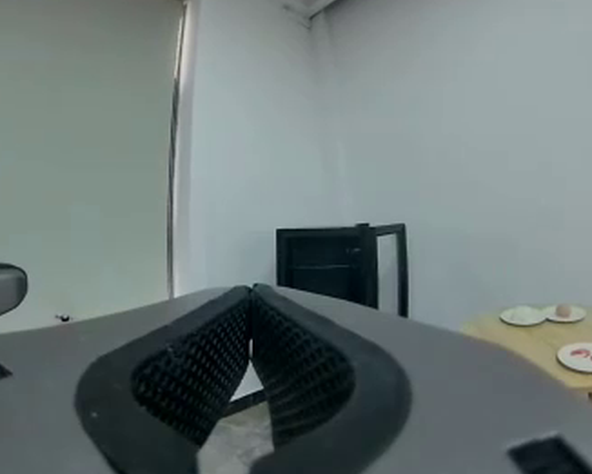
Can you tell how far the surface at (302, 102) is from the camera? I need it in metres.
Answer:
1.89
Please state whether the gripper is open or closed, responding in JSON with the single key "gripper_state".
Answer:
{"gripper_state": "closed"}
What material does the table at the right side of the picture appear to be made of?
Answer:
The table appears to be made of light-coloured wood.
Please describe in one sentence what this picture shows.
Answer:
The picture shows a robot gripper in the foreground of a room with pale walls, with a black fridge-like cabinet whose door stands open in the background and a table holding white plates on the right.
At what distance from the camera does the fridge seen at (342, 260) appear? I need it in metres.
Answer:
1.37
